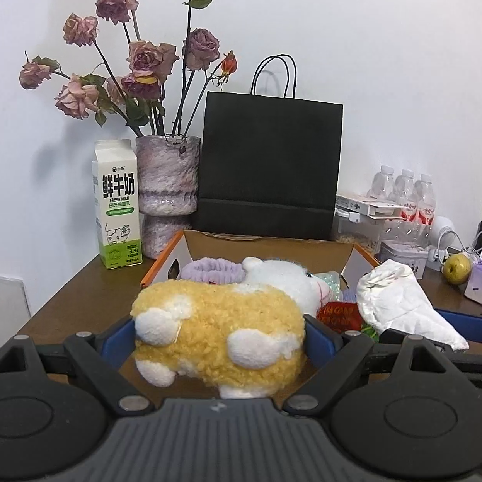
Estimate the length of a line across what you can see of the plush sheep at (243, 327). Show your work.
Actual size ≈ 7.9 cm
Endpoints: (135, 327), (304, 327)
Size in pixels = 304 - 135 = 169 px
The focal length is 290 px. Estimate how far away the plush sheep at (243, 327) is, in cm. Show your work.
Depth = focal length * actual size / size in pixels = 290 * 7.9 / 169 = 13.6 cm
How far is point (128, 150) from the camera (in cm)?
48.3
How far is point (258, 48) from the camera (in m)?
0.52
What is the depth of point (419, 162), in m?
0.57
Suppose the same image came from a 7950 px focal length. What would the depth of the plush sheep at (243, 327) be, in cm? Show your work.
Depth = focal length * actual size / size in pixels = 7950 * 7.9 / 169 = 371.6 cm
